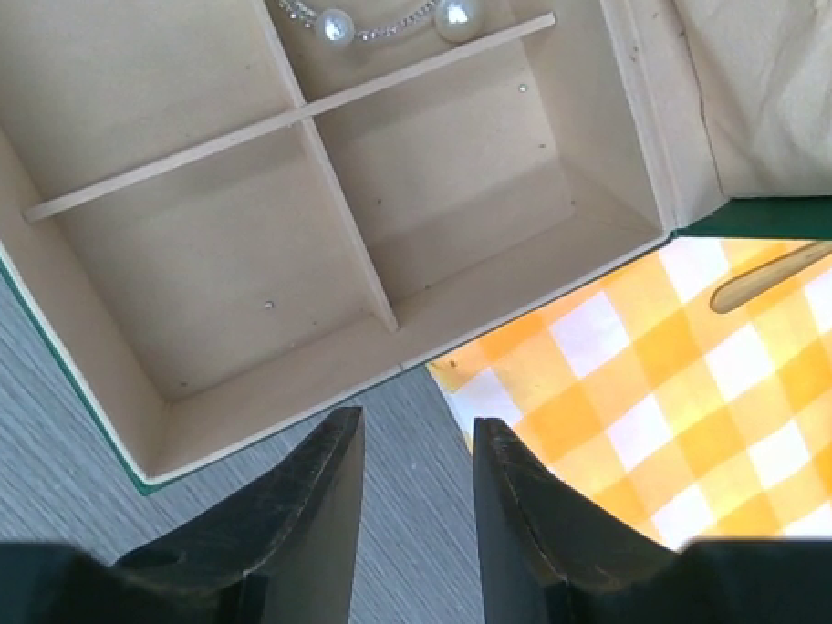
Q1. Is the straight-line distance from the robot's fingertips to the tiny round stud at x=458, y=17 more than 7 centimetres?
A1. yes

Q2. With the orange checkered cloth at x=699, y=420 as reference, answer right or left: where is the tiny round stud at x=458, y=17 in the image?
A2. left

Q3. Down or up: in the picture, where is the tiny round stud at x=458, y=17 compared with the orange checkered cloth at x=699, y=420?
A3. up

